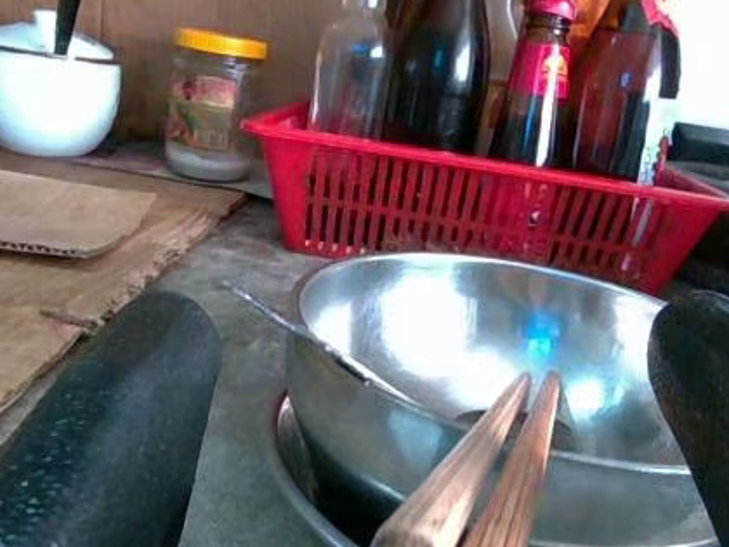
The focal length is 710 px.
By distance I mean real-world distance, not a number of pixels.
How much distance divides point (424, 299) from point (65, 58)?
1.338ft

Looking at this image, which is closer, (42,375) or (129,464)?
(129,464)

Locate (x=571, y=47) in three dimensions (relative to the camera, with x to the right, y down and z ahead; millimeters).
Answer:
(139, -152, 467)

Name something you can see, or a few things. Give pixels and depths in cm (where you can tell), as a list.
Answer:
- shallow steel plate (341, 521)
- small round stainless-steel bowl (488, 374): 25.1 cm

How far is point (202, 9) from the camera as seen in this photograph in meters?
0.61

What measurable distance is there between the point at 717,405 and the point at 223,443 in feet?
0.61

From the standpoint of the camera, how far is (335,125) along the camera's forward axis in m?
0.44

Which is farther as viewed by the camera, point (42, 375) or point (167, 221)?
point (167, 221)

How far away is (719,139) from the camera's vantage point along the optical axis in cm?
62.9

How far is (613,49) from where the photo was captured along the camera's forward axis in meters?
0.43

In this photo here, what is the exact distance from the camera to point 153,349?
8.0 cm

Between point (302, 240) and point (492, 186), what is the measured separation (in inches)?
4.86

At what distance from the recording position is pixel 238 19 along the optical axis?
61.6 centimetres

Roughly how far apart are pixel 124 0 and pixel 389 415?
1.895 feet

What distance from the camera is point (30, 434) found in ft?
0.21

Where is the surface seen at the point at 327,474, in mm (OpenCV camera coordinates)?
(-9, 51, 180)

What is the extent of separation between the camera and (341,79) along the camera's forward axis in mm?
435

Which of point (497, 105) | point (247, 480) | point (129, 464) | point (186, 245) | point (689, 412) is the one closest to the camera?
point (129, 464)
